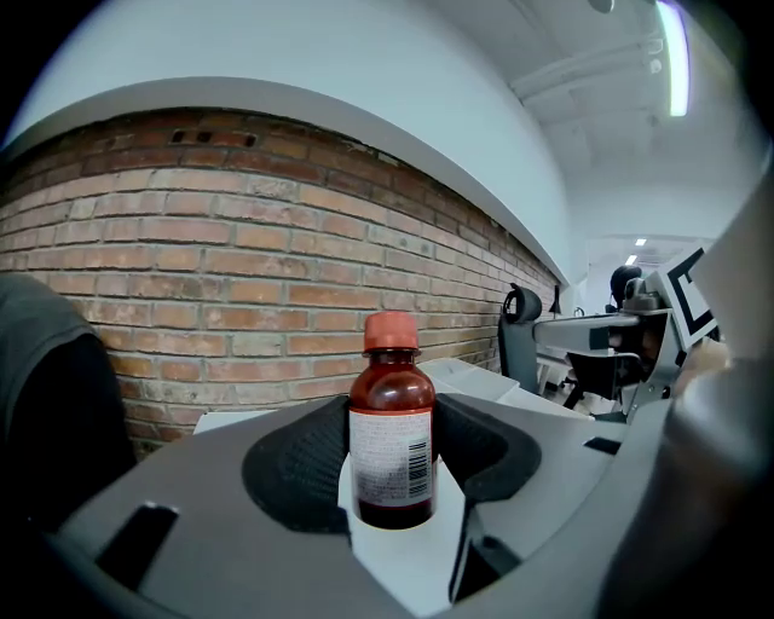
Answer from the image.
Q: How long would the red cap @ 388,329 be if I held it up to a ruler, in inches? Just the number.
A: 1.0
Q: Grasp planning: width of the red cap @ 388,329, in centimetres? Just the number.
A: 1.8
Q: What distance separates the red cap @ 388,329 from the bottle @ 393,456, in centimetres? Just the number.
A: 5.8
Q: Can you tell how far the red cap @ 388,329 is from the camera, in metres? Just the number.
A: 0.088
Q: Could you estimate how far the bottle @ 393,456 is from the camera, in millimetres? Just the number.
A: 66
